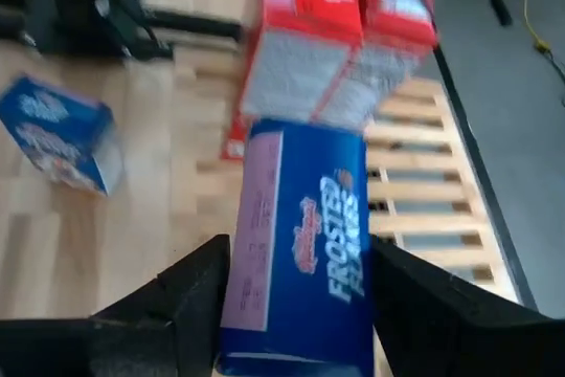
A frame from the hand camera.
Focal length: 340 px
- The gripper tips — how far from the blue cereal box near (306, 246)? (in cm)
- 2.2 centimetres.
